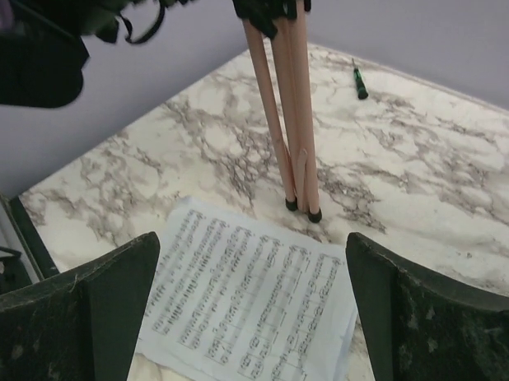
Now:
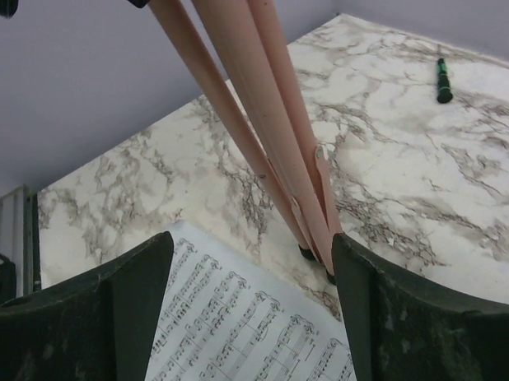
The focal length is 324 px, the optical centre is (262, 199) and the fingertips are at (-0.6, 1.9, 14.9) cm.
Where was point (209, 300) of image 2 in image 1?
[225, 249]
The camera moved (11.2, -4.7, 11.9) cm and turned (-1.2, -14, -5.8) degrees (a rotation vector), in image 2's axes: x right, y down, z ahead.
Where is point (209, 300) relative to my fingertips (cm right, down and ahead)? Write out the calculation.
Match in image 1: (225, 249)
Lens distortion: small
Without the rotation = (225, 249) rotated by (1.2, 14, 5.8) degrees = (300, 242)
Parallax in x = 300 - 209 = 91 px
Pixels from centre = 300 - 262 = 38 px
Depth = (focal length · move right - pixels from centre · move ahead) / parallax = (324 · 11.2 - 38 · 11.9) / 91 = (3628.8 - 452.2) / 91 = 3176.6 / 91 = 34.9 cm
Right of the camera ≈ -5.8 cm
Down from the camera ≈ 11.0 cm
From the fingertips = (right, down, depth) - fingertips = (-5.8, 11.0, 34.9) - (-0.6, 1.9, 14.9) = (-5.2, 9.1, 20.0) cm
Is that point where the fingertips would close? no
